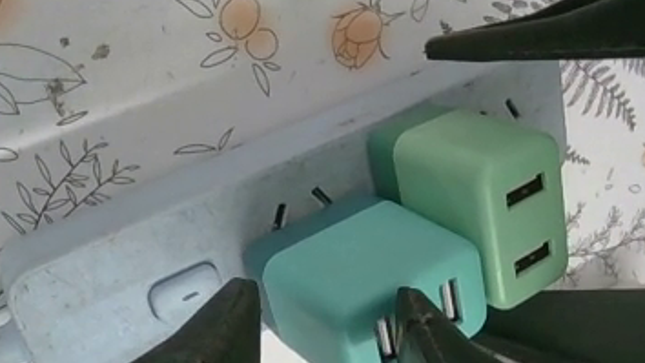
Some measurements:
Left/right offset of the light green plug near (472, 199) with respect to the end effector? right: 0.033 m
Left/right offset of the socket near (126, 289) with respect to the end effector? left: 0.047 m
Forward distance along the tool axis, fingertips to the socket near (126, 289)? about 0.011 m
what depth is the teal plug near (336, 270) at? about 0.160 m
